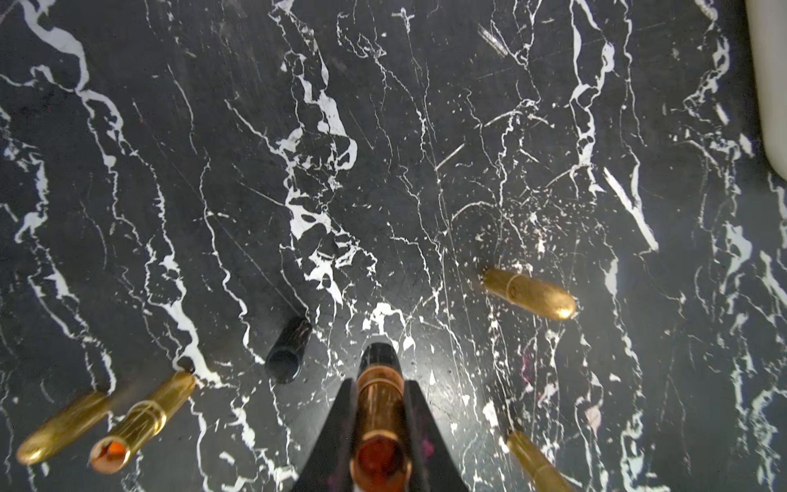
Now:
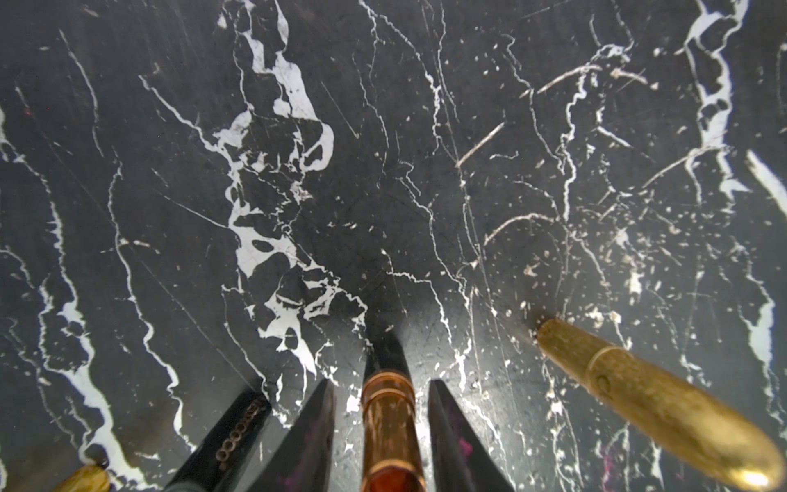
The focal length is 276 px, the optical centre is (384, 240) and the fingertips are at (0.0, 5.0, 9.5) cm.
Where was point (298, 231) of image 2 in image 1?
[332, 209]
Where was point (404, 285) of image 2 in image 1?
[401, 246]
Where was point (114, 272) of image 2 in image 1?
[202, 234]
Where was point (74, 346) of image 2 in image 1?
[171, 287]
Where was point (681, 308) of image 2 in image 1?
[567, 261]
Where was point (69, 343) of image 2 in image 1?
[167, 284]
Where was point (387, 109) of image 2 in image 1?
[392, 131]
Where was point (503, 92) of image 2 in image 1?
[464, 124]
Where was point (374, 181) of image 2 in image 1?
[383, 178]
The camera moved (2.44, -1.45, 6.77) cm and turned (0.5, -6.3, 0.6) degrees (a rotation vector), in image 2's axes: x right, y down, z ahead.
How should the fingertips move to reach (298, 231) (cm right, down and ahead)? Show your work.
Match in image 1: (332, 209)
Lens distortion: small
Without the rotation = (332, 209) rotated by (-0.5, 6.3, -0.6) degrees = (363, 212)
Shift in x = 363 − 298 = 65 px
Pixels from centre = 363 − 384 = -21 px
Depth = (focal length × move right − pixels from centre × move ahead) / shift = (276 × 2.44 − (-21) × 6.77) / 65 = (673.44 − (-142.17)) / 65 = 815.61 / 65 = 12.5 cm
Right of the camera = (x − centre x) × depth / focal length = (298 − 384) × 12.5 / 276 = -3.9 cm
Down from the camera = (y − centre y) × depth / focal length = (231 − 240) × 12.5 / 276 = -0.4 cm
From the fingertips = (right, down, depth) − fingertips = (-3.9, -0.4, 12.5) − (0.0, 5.0, 9.5) = (-3.9, -5.4, 3.0) cm
Would closing now pinch that exact spot? no
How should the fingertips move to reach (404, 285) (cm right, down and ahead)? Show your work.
Match in image 1: (401, 246)
Lens distortion: small
Without the rotation = (401, 246) rotated by (-0.5, 6.3, -0.6) degrees = (432, 248)
Shift in y = 248 − 285 = -37 px
Pixels from centre = 248 − 240 = 8 px
Depth = (focal length × move down − pixels from centre × move ahead) / shift = (276 × (-1.45) − 8 × 6.77) / (-37) = (-400.2 − 54.16) / (-37) = -454.36 / (-37) = 12.3 cm
Right of the camera = (x − centre x) × depth / focal length = (404 − 384) × 12.3 / 276 = 0.9 cm
Down from the camera = (y − centre y) × depth / focal length = (285 − 240) × 12.3 / 276 = 2.0 cm
From the fingertips = (right, down, depth) − fingertips = (0.9, 2.0, 12.3) − (0.0, 5.0, 9.5) = (0.9, -3.0, 2.8) cm
Would closing now pinch that exact spot? no
